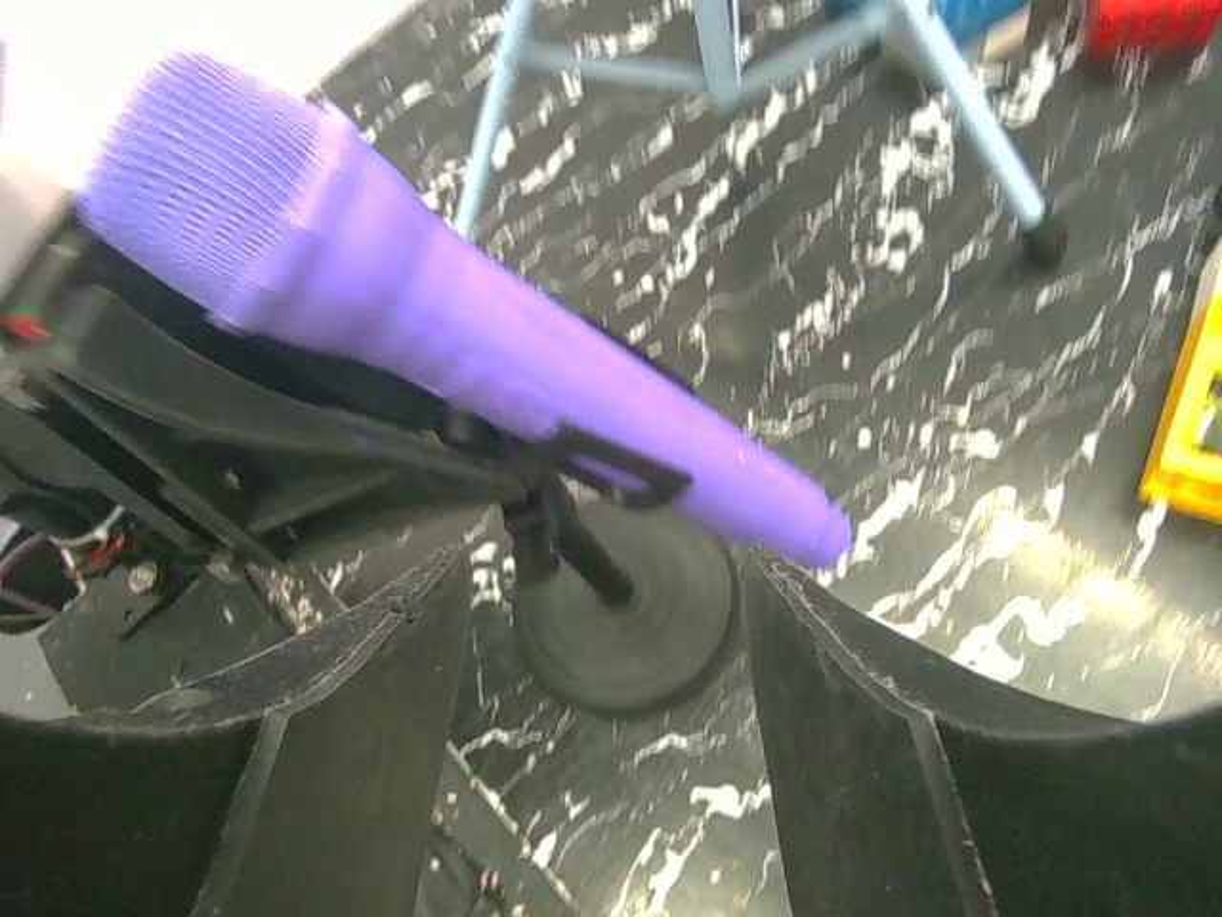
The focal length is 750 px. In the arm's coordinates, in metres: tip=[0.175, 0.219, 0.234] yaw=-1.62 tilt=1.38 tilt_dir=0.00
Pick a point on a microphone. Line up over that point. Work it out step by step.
Microphone: at (239, 190)
Where the gripper would land: (736, 743)
Error right in the picture ≈ -0.049 m
Error up in the picture ≈ 0.050 m
Picture right, in the arm's axes = (cos(yaw), sin(yaw)) = (cos(-1.62), sin(-1.62)) = (-0.049, -0.999)
Picture up, in the arm's axes = (-sin(yaw), cos(yaw)) = (0.999, -0.049)
Move = error right × picture right + error up × picture up = -0.049 × (-0.049, -0.999) + 0.050 × (0.999, -0.049) = (0.052, 0.047) m
New position = tip + move = (0.175, 0.219) + (0.052, 0.047) = (0.227, 0.266) m
Length of the move = √(0.052² + 0.047²) = 0.070 m
Lined up before moving (within 0.02 m)? 0.070 ≥ 0.02, so no
